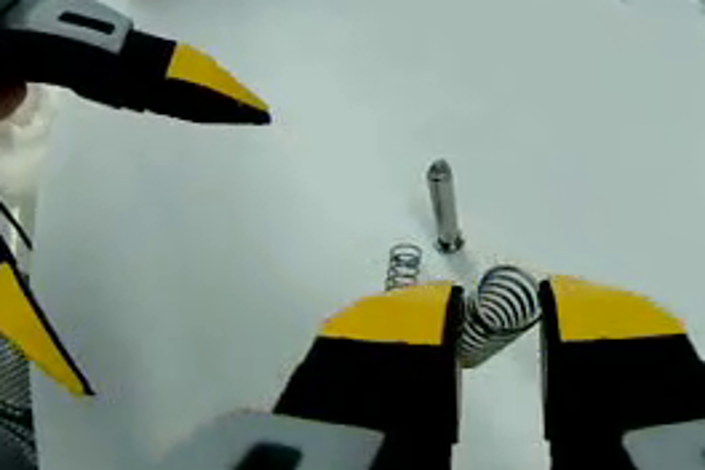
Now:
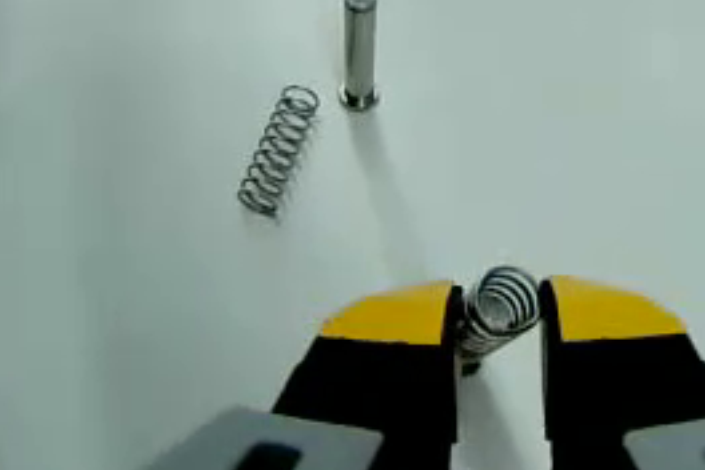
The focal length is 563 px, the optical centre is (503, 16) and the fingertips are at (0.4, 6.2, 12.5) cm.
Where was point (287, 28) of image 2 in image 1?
[381, 202]
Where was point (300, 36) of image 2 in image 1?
[393, 206]
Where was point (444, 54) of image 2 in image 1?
[509, 195]
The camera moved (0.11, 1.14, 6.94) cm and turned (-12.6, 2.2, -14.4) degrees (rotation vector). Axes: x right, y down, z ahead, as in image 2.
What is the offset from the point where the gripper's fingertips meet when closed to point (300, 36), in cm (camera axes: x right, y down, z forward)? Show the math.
Same point in image 1: (393, 206)
Lens distortion: small
With the camera's turn undone = (393, 206) rotated by (12.6, -2.2, 14.4) degrees = (348, 44)
Parallax in x = 348 - 300 = 48 px
Pixels from centre = 348 - 503 = -155 px
Depth = (focal length * move right - pixels from centre * move ahead) / parallax = (563 * 0.11 - (-155) * 6.94) / 48 = (61.93 - (-1075.7)) / 48 = 1137.63 / 48 = 23.7 cm
Right of the camera ≈ -9.0 cm
Down from the camera ≈ 0.9 cm
Offset = (right, down, depth) - fingertips = (-9.0, 0.9, 23.7) - (0.4, 6.2, 12.5) = (-9.4, -5.3, 11.2) cm
Between the fingers? no
